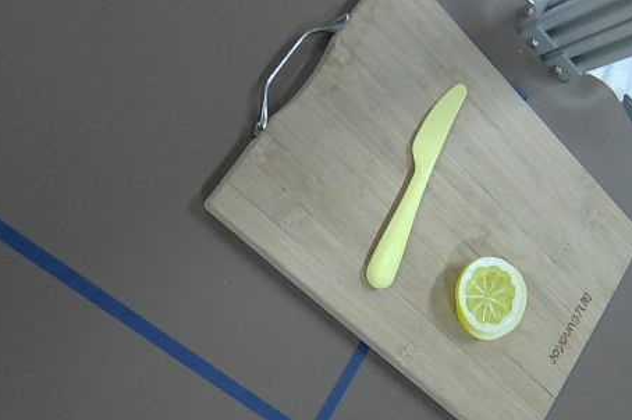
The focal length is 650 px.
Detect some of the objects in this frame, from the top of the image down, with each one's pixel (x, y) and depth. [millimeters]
- yellow knife: [428, 143]; 489 mm
- yellow lemon half: [490, 294]; 494 mm

